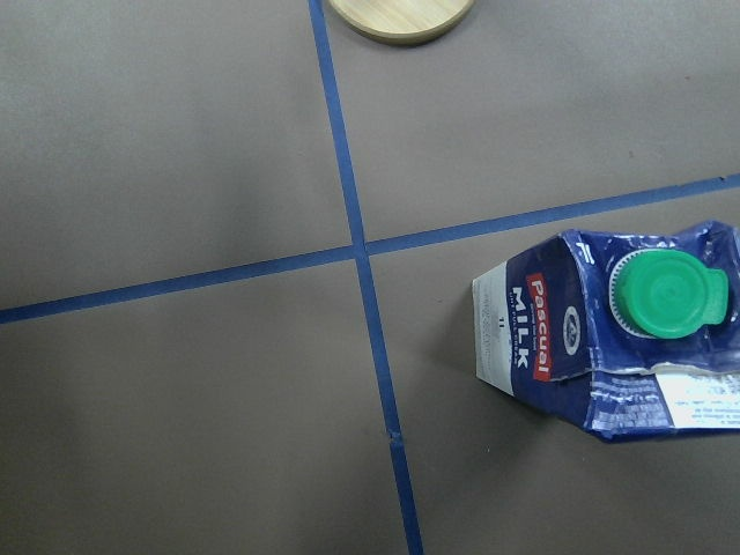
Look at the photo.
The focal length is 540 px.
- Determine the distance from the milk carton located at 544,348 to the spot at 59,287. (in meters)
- Straight line: 0.34 meters.
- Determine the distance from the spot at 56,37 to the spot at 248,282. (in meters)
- Straight line: 0.24 meters.
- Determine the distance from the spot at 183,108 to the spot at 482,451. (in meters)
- Straight line: 0.33 meters.
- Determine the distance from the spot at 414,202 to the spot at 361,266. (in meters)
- Straight line: 0.06 meters.
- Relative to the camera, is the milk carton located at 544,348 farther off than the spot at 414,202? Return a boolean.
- false
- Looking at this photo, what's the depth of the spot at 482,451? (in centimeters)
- Maybe 37 centimeters.
